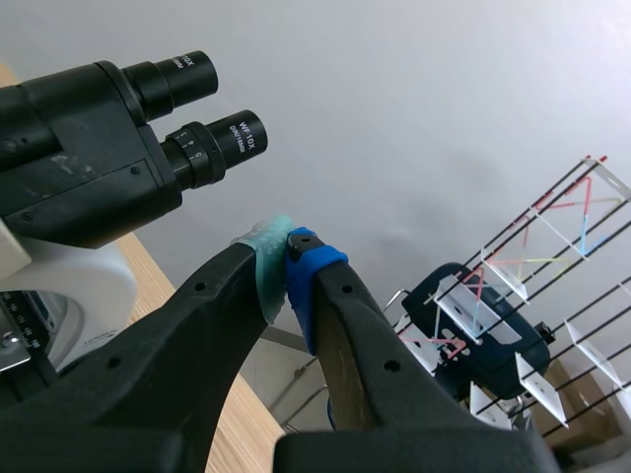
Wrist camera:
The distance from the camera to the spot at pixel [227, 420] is 18.9 in.
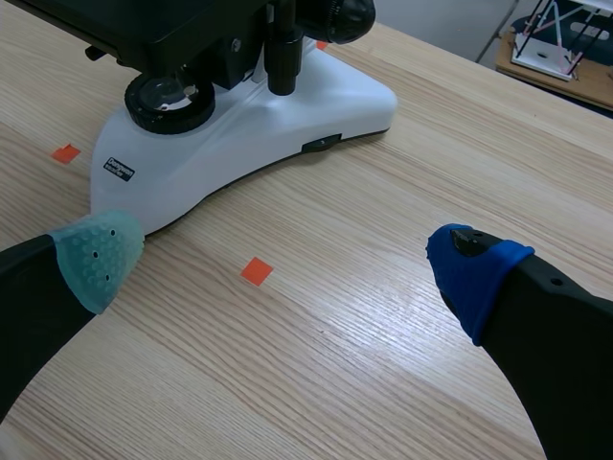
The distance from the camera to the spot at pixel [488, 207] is 14.2 in.
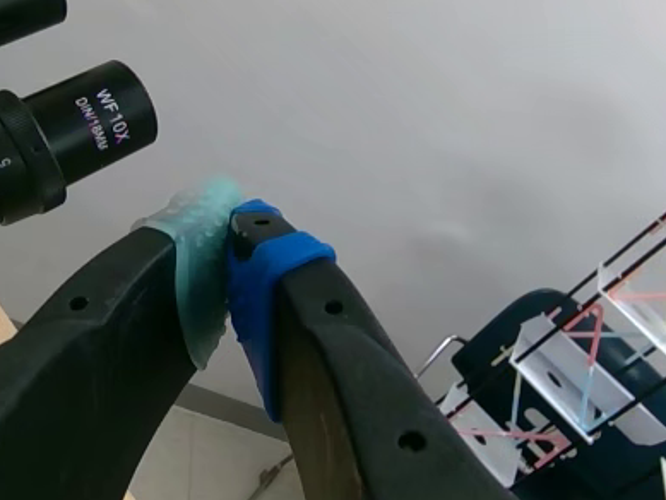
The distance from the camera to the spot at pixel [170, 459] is 61.6 in.
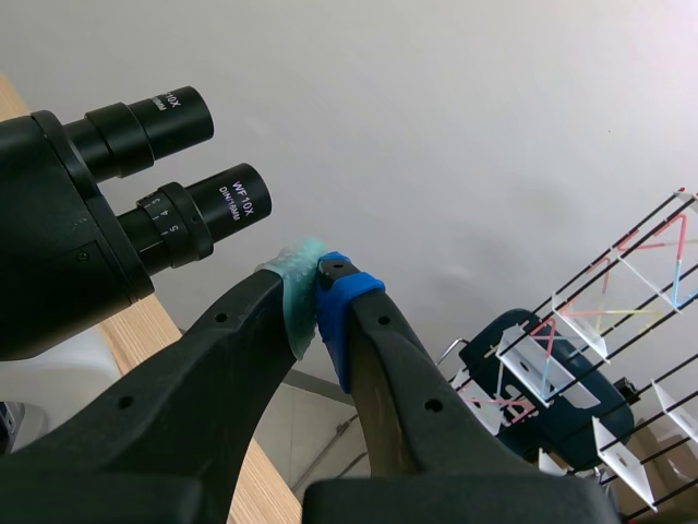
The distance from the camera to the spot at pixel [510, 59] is 36.6 in.
